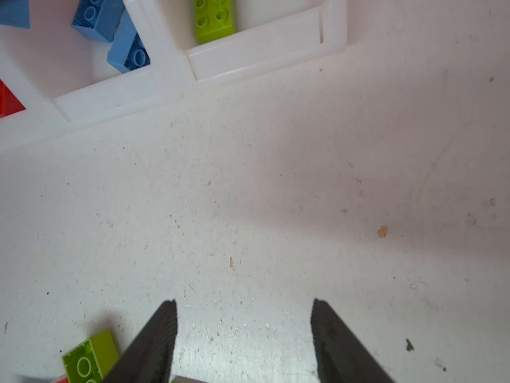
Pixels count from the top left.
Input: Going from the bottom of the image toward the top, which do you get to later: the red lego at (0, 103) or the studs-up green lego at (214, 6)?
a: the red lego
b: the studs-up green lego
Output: b
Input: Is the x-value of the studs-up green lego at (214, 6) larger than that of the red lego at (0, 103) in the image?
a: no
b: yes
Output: b
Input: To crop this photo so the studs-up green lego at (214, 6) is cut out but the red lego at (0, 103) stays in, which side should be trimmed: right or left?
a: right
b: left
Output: a
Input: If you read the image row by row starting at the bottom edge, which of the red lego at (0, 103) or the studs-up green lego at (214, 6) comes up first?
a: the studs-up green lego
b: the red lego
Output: b
